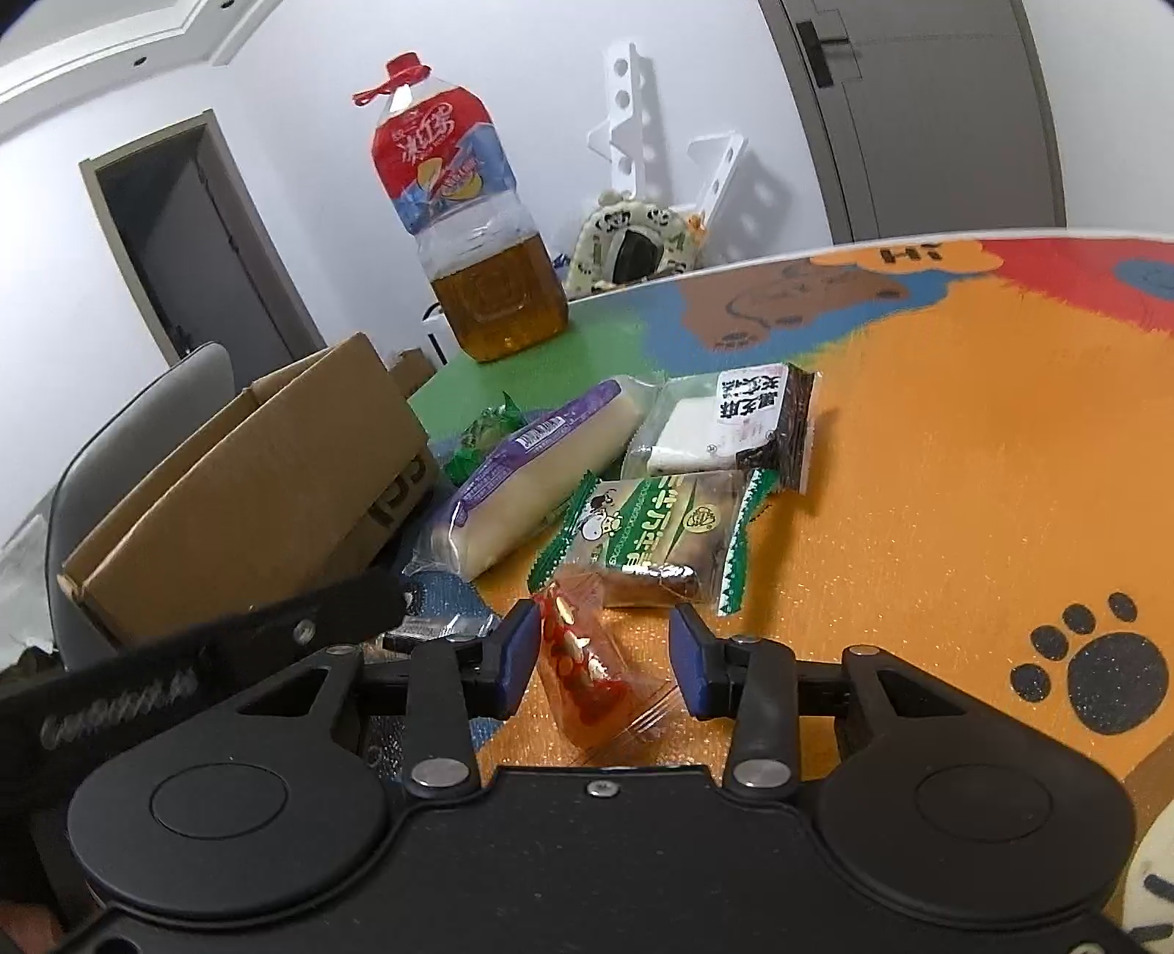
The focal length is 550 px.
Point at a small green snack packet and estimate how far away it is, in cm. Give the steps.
Position in the image: (499, 422)
Edges: (445, 473), (516, 406)
Apparent size = sqrt((516 - 445)^2 + (473 - 406)^2) = 98 px
True size ≈ 4.8 cm
Distance = focal length * true size / apparent size = 550 * 4.8 / 98 = 26.9 cm
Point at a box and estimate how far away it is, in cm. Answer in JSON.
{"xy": [291, 488], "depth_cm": 21.7}
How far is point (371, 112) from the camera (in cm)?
172.8
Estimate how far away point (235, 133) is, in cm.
184.8
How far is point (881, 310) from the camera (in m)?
0.295
